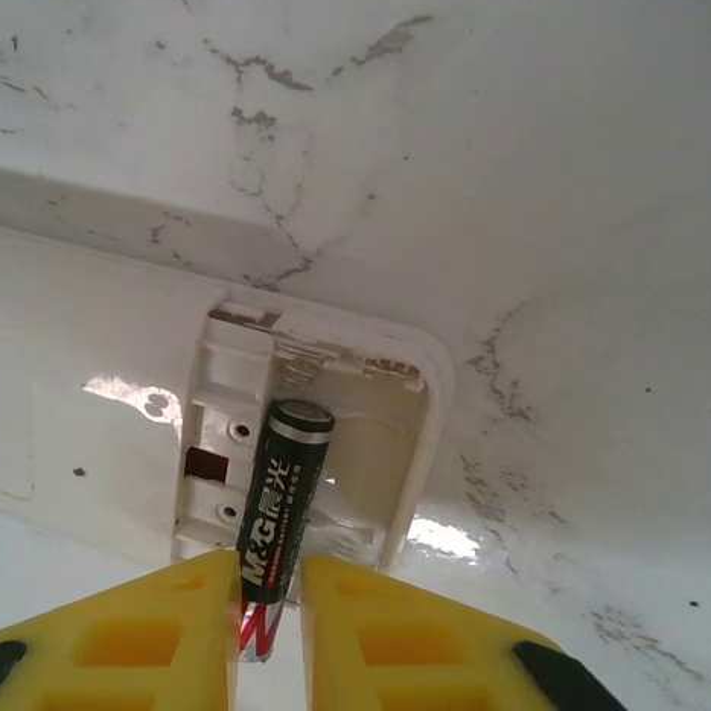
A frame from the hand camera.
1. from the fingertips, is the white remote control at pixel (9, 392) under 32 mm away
no
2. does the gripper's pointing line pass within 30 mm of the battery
yes
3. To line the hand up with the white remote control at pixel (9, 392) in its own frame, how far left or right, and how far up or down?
left 42 mm; up 25 mm
